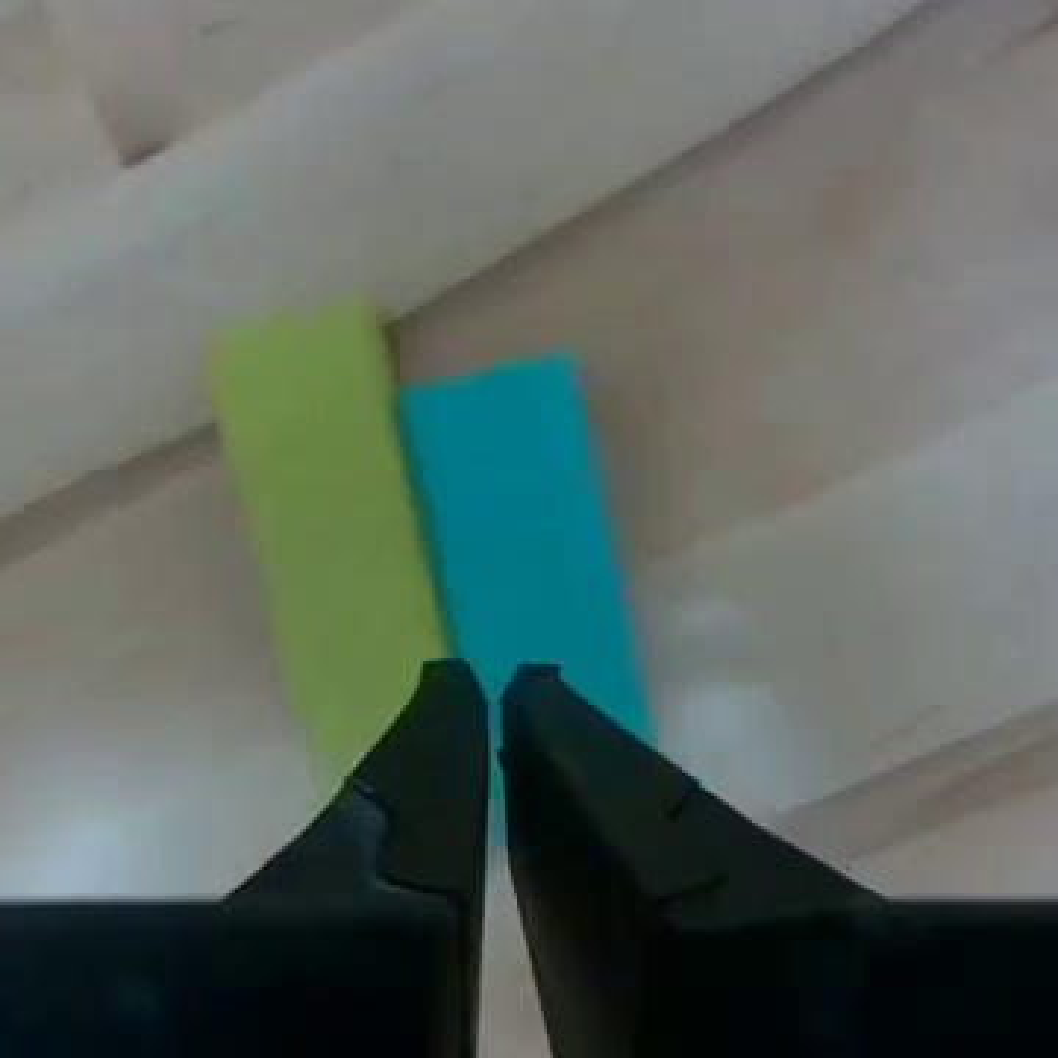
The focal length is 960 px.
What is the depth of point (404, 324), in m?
0.14
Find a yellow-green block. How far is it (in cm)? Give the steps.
Pixel: (298, 368)
Edge pixels: (260, 561), (415, 528)
Span in pixels = sqrt((415 - 260)^2 + (561 - 528)^2) = 158 px
Real span ≈ 2.2 cm
Distance from the camera = focal length * real span / span in pixels = 960 * 2.2 / 158 = 13.4 cm
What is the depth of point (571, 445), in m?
0.13
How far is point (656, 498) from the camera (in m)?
0.14
